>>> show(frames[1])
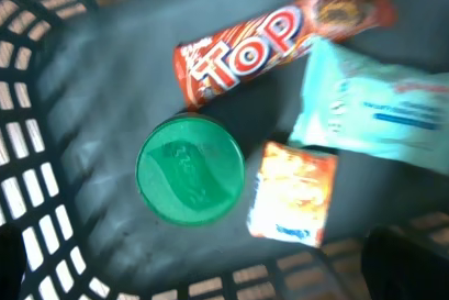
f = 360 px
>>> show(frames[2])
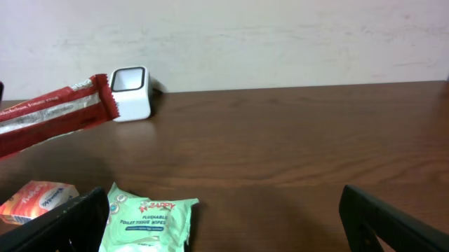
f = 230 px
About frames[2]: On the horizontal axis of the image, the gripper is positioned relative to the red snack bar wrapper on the right.
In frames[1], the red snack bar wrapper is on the right.
